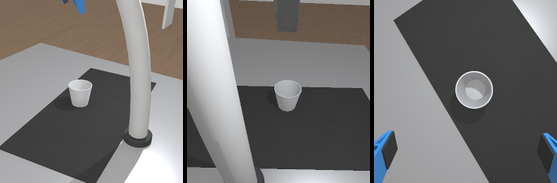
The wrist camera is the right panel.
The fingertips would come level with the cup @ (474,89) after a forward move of 33.1 cm.
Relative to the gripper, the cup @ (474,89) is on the right.
